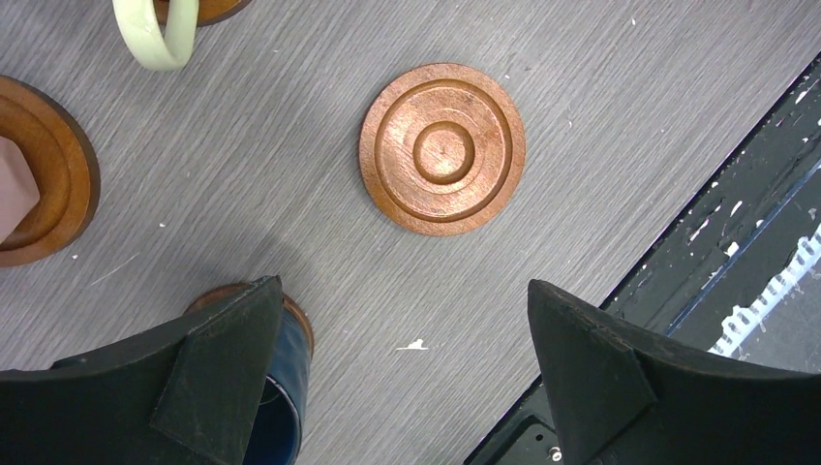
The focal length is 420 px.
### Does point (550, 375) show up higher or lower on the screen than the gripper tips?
lower

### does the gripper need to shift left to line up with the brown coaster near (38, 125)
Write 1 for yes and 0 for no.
1

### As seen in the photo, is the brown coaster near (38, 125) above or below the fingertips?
above

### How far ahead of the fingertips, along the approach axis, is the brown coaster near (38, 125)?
0.112 m

